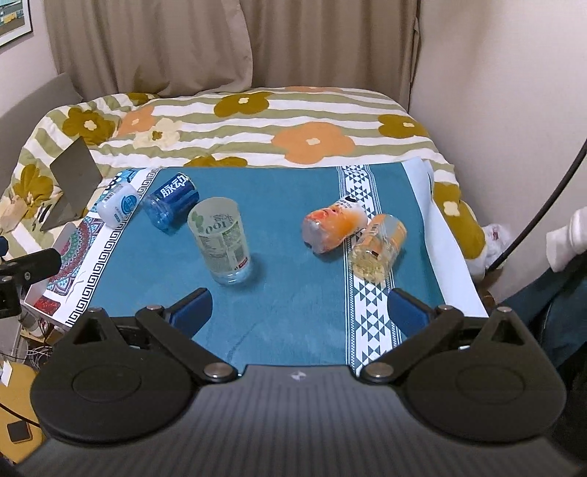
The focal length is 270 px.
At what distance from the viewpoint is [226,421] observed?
0.04 m

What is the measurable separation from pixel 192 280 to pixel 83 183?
0.76 metres

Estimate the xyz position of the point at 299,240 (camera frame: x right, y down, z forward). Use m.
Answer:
(0.002, 0.022, 0.417)

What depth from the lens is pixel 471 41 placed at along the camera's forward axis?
71.5 cm

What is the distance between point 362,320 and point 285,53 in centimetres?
144.7

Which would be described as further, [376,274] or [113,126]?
[113,126]

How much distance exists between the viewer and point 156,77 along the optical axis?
1.35 meters

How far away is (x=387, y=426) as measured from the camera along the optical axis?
39 mm

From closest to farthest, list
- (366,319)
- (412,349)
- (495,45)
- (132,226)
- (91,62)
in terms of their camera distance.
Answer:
(412,349) → (366,319) → (132,226) → (495,45) → (91,62)

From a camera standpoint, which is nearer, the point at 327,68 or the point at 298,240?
the point at 298,240

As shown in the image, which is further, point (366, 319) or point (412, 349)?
point (366, 319)

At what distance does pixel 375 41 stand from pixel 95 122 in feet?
5.17

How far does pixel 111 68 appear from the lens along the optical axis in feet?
3.94

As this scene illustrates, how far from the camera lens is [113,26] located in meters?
0.98

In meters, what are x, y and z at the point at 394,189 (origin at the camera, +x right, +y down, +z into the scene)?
(0.182, -0.069, 0.493)

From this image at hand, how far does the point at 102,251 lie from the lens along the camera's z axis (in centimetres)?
40.1

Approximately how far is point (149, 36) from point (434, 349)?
1.78 m

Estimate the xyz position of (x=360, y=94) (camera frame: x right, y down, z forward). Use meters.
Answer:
(0.320, -0.670, 1.267)

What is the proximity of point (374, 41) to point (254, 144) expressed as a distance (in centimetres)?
97.8

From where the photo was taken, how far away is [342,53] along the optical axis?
4.223 feet

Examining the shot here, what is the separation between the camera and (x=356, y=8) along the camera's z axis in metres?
1.08

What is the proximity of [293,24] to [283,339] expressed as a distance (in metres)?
1.48

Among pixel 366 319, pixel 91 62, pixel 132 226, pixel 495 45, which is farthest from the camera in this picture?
pixel 91 62
